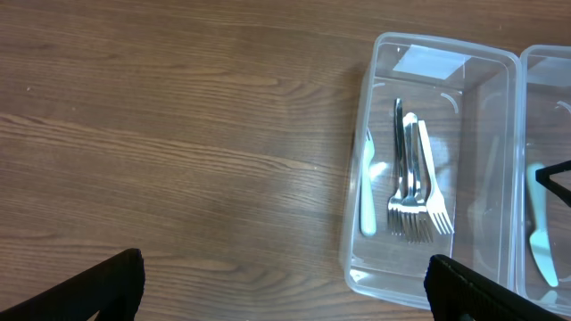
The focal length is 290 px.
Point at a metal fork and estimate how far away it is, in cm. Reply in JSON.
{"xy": [413, 208], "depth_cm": 41.5}
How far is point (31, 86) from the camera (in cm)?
44.7
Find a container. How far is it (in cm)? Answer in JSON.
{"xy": [452, 78], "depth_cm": 42.6}
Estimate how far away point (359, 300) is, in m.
0.403
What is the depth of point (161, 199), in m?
0.421
